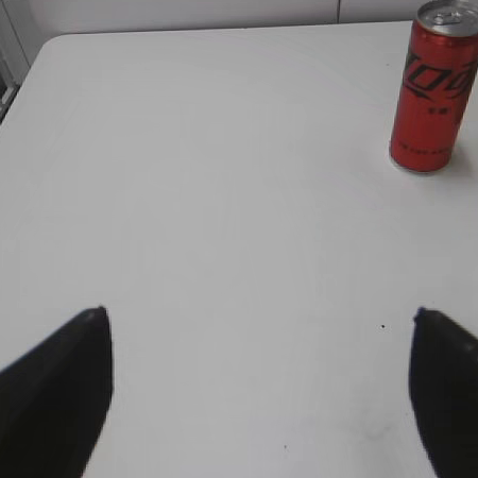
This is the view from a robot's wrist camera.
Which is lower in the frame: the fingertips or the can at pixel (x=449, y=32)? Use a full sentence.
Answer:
In the frame, the fingertips appear lower than the can at pixel (x=449, y=32).
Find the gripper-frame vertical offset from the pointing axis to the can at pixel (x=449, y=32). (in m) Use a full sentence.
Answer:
In the wrist view, the vertical jog that puts the tool tip in line with the can at pixel (x=449, y=32) is 0.052 meters up.
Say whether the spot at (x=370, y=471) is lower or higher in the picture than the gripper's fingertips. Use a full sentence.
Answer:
The spot at (x=370, y=471) is lower in the picture.
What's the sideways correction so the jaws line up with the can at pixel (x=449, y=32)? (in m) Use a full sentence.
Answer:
The left/right displacement of the can at pixel (x=449, y=32) relative to the tool tip is 0.152 meters to the right.
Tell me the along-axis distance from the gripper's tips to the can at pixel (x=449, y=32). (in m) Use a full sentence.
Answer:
Only counting the approach direction, the can at pixel (x=449, y=32) is forward of the fingertip plane by 0.328 meters.
